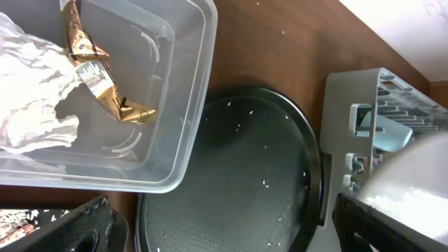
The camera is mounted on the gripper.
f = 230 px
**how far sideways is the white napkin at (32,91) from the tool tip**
With respect to the gripper tips, the lateral displacement of the white napkin at (32,91) is 169 millimetres left.

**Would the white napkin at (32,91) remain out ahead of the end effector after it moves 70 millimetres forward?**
Yes.

